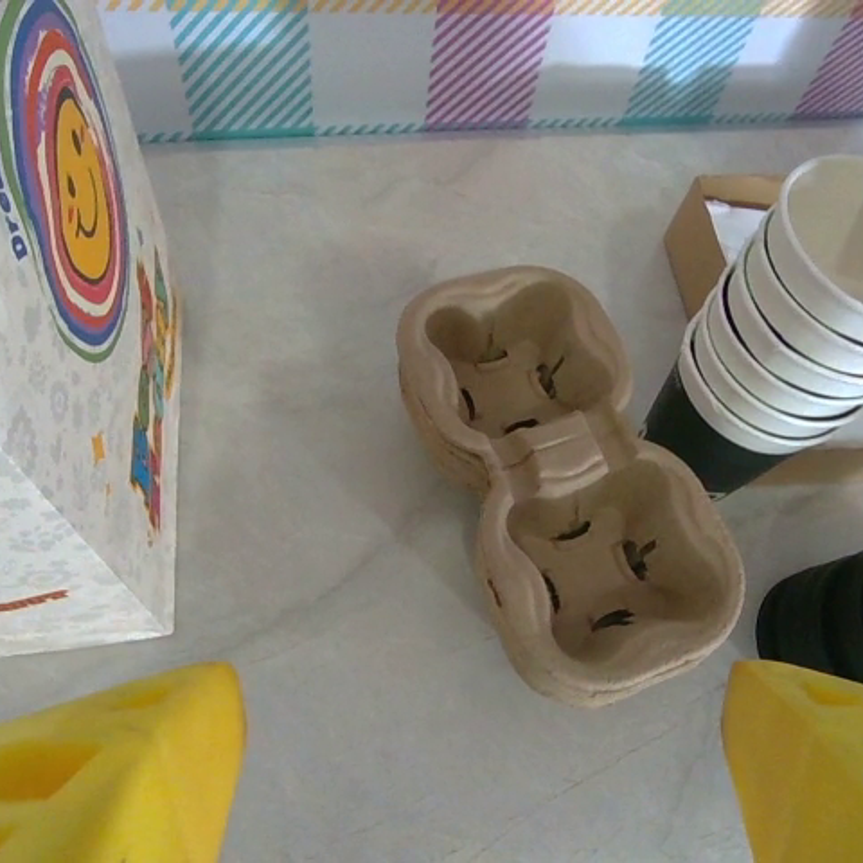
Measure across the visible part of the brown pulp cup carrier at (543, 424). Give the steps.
Real span ≈ 21.6 cm
Edges: (478, 275), (656, 680)
Span in the image = √((656 - 478)² + (680 - 275)²) = 442 px
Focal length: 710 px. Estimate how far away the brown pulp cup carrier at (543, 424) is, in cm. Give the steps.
Distance from the camera = focal length × real span / span in the image = 710 × 21.6 / 442 = 34.7 cm
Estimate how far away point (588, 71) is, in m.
0.559
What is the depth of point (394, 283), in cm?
46.9
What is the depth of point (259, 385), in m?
0.416
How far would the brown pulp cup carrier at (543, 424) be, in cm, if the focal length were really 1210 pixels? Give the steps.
Distance from the camera = focal length × real span / span in the image = 1210 × 21.6 / 442 = 59.1 cm
